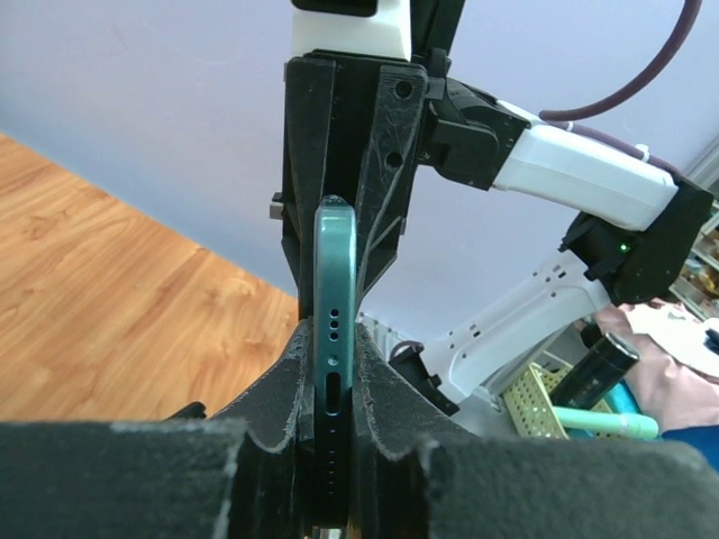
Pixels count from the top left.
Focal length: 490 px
Which lies at a shorter distance from the camera: point (234, 140) or point (53, 391)? -> Point (53, 391) is closest.
Distance from camera: which is greater, point (425, 267) or point (308, 131)? -> Point (425, 267) lies farther out.
please estimate depth for point (611, 411) -> That's 928 millimeters.
Point (611, 411) and point (53, 391): distance? -> Just about 919 millimeters.
Could you tell me how far apart point (234, 140) and point (308, 131) really are? -> It's about 578 millimeters.
